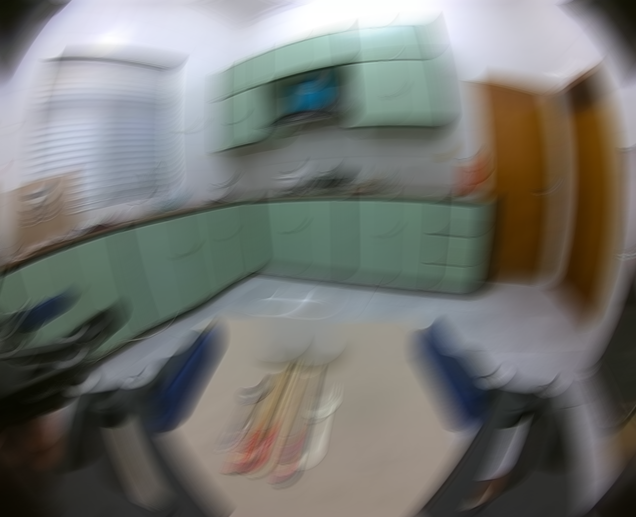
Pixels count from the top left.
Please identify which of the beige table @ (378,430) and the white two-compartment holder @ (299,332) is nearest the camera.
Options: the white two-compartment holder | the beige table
the beige table
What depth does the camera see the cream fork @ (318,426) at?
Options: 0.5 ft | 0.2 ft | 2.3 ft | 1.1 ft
1.1 ft
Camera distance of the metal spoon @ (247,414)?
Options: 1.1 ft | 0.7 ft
1.1 ft
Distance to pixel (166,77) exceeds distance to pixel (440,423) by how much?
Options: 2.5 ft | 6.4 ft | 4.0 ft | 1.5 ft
4.0 ft
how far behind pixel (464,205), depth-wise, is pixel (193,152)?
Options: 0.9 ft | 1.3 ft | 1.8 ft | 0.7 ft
1.8 ft
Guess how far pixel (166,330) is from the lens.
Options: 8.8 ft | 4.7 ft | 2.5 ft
4.7 ft
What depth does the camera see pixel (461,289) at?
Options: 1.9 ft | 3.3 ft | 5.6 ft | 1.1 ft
5.6 ft
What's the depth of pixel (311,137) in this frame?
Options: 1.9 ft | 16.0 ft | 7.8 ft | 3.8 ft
7.8 ft
